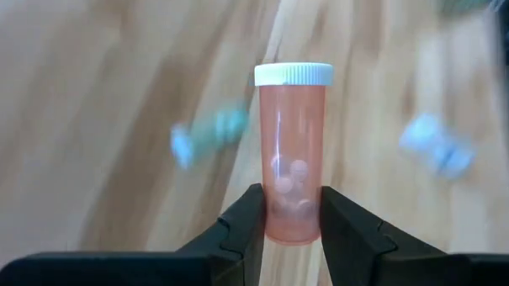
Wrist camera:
how much the gripper must go left-right, up-down and front-back for touching the white cap, in m? Round it. The fingertips need to go 0.00 metres to the left, 0.05 metres up and 0.01 metres back.
to point at the orange bottle how must the gripper move in left right and up down
(in m) Round it. 0.00 metres to the left and 0.02 metres up, roughly.
